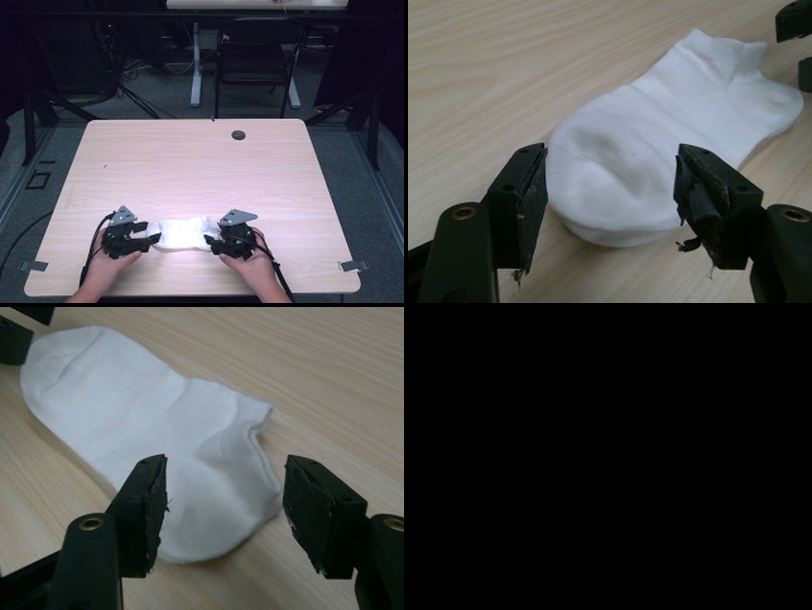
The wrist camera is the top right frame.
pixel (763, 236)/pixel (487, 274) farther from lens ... pixel (763, 236)
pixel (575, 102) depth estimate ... 167 mm
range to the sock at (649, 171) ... 120 mm
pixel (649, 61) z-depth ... 204 mm
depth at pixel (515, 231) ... 70 mm
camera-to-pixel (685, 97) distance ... 183 mm
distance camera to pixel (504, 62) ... 170 mm
